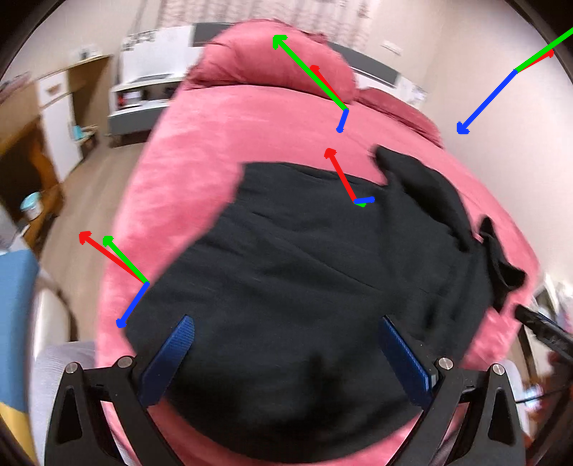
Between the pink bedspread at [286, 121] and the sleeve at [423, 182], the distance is 38.8 cm.
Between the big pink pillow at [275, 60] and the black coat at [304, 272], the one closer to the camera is the black coat.
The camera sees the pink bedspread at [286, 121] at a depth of 53.8 cm.
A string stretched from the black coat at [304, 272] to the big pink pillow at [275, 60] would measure 106.2 cm.
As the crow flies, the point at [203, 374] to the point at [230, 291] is 7.0 cm.
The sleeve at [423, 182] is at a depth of 36.6 cm.
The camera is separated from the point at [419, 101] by 182.0 cm.
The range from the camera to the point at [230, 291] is 17.1 cm.
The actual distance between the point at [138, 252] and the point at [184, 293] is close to 12.9 cm.
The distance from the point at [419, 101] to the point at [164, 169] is 283.4 cm.
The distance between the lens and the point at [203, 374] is 13.6 cm.
